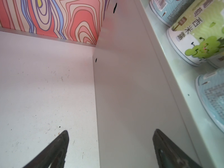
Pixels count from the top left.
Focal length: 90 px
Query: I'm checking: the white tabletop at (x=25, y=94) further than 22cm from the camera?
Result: Yes.
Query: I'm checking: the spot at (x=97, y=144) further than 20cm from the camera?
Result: Yes.
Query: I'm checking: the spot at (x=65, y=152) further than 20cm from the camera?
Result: No.
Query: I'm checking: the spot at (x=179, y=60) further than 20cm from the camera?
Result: No.
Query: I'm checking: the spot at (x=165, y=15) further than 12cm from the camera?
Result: Yes.
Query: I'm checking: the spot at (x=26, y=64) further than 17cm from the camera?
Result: Yes.
